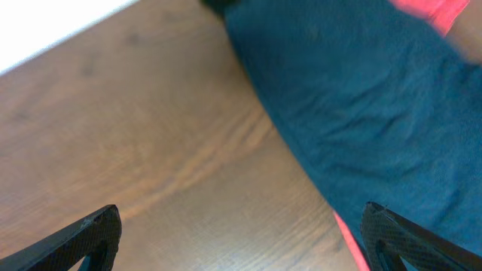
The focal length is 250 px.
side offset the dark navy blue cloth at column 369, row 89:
Right by 18 cm.
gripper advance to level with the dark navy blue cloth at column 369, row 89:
27 cm.
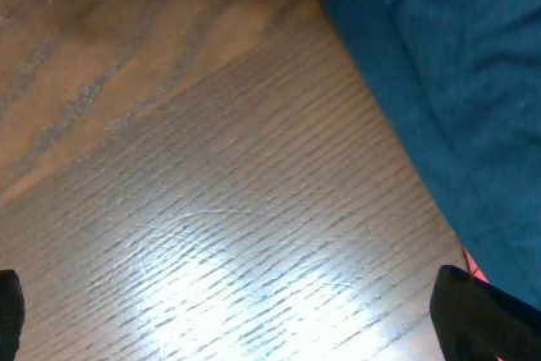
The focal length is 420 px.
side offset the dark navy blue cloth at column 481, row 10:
Right by 10 cm.
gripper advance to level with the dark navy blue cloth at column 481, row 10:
10 cm.
